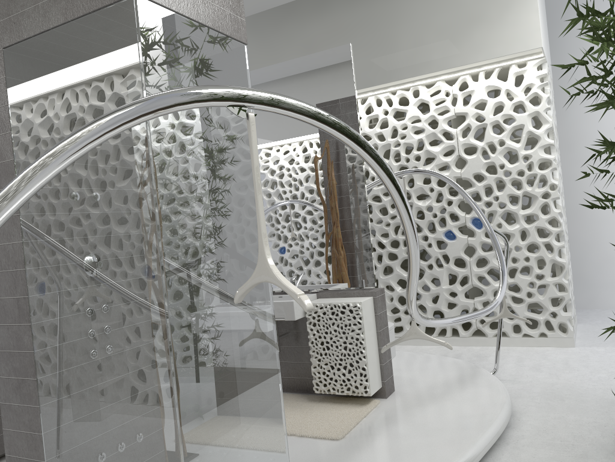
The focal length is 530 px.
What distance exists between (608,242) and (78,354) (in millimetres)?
7297

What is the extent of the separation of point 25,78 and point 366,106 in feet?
15.5

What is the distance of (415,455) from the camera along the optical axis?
3126 millimetres

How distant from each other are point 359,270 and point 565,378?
2115mm

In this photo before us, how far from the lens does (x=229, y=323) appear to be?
2.50m

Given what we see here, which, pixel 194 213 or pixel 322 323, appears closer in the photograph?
pixel 194 213

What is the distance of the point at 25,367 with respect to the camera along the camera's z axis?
8.54 ft

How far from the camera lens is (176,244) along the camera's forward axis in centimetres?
223

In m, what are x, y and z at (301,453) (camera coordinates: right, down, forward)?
(-0.04, 1.39, 3.32)

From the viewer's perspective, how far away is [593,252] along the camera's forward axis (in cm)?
756

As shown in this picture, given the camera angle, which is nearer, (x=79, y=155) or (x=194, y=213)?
(x=79, y=155)

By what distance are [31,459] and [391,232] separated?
4.76 m

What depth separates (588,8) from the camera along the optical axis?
270cm

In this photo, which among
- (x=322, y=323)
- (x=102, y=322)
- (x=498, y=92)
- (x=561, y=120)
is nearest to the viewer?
(x=102, y=322)

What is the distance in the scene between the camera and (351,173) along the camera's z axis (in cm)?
436

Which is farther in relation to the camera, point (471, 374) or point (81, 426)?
point (471, 374)

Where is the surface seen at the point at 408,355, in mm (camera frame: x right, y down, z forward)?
(1029, 1275, 5450)

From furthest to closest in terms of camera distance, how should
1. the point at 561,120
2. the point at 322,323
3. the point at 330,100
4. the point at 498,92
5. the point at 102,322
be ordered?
the point at 561,120, the point at 498,92, the point at 330,100, the point at 322,323, the point at 102,322

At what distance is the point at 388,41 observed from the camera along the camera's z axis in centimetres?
607

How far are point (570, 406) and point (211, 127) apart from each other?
11.2ft

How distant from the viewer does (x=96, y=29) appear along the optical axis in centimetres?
227

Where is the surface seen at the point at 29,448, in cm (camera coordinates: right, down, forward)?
(-137, 107, 262)

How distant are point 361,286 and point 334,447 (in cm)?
139
